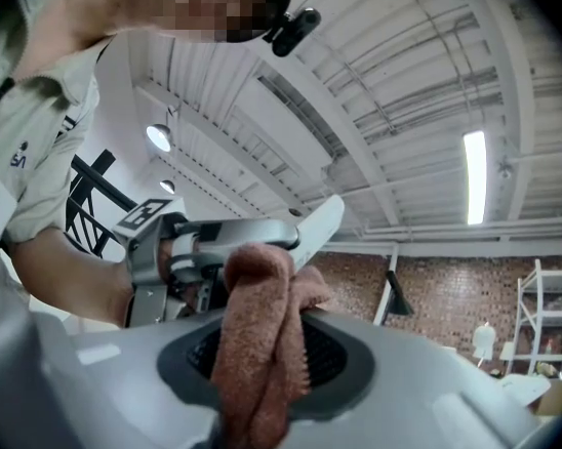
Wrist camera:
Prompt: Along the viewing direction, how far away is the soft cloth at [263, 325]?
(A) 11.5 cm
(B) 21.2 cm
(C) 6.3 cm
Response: (C)

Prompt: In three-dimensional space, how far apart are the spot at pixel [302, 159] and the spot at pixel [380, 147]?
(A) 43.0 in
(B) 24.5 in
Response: (A)

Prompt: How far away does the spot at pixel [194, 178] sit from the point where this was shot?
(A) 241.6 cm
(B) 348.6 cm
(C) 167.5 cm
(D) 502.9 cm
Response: (D)

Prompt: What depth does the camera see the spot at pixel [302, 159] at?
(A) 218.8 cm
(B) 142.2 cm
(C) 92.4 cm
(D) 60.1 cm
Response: (A)

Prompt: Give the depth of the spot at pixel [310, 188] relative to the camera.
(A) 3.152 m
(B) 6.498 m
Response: (A)

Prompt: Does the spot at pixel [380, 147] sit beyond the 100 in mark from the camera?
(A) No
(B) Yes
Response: (A)

